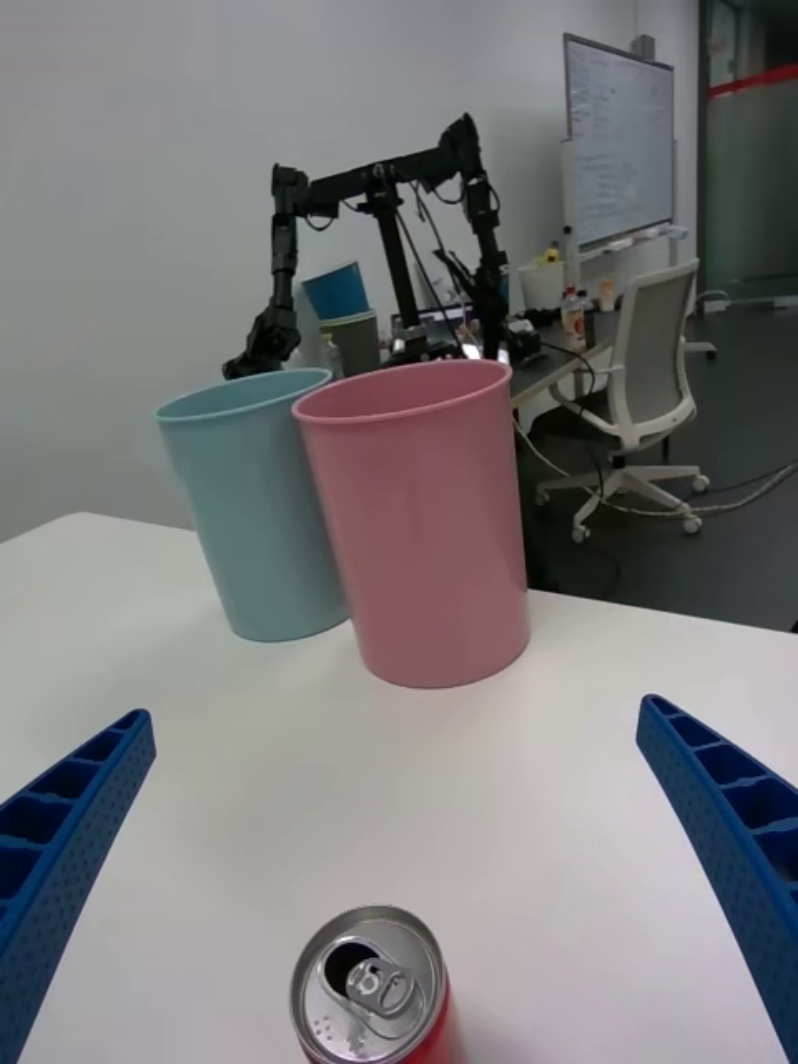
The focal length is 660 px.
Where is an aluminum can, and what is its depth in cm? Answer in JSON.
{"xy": [371, 996], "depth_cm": 20.8}
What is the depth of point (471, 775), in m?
0.421
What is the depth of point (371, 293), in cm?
247.1
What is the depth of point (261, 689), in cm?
55.0
